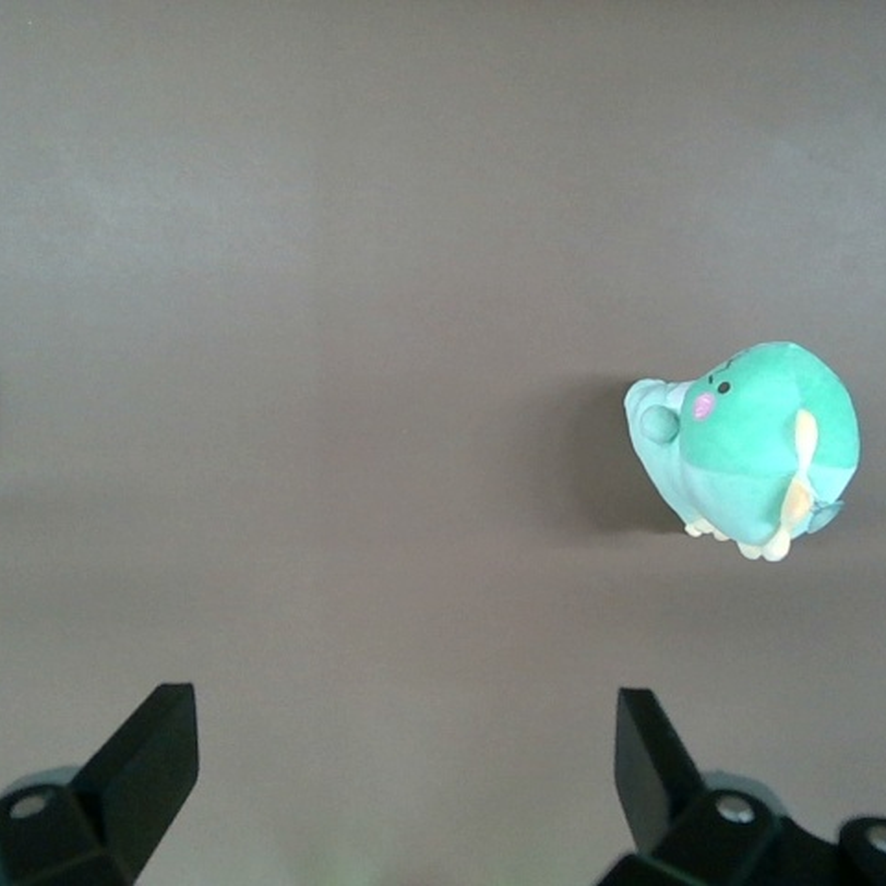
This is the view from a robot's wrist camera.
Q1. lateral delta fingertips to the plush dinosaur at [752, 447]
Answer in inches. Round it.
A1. right by 7

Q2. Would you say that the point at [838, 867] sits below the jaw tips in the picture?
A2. yes

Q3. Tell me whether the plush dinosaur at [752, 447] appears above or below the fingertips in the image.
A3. above

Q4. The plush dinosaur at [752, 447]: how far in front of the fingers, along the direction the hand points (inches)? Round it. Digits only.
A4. 10

